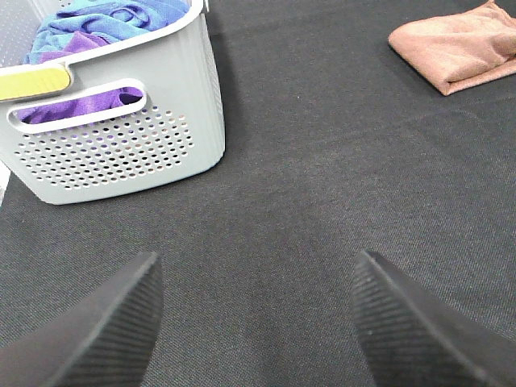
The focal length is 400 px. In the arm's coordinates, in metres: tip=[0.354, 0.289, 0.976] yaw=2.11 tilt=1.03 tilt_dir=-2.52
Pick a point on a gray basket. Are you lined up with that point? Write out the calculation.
Gray basket: at (121, 145)
Where the gripper would land, going straight down: below the picture
Gap right in the picture ≈ -0.154 m
Gap up in the picture ≈ 0.222 m
Picture right, in the arm's axes = (cos(yaw), sin(yaw)) = (cos(2.11), sin(2.11)) = (-0.513, 0.858)
Picture up, in the arm's axes = (-sin(yaw), cos(yaw)) = (-0.858, -0.513)
Move = gap right * picture right + gap up * picture up = -0.154 * (-0.513, 0.858) + 0.222 * (-0.858, -0.513) = (-0.111, -0.246) m
Target = tip + move = (0.354, 0.289) + (-0.111, -0.246) = (0.243, 0.043) m
Length of the move = sqrt((-0.111)^2 + (-0.246)^2) = 0.270 m
Lined up (within 0.02 m)? 0.270 >= 0.02, so no
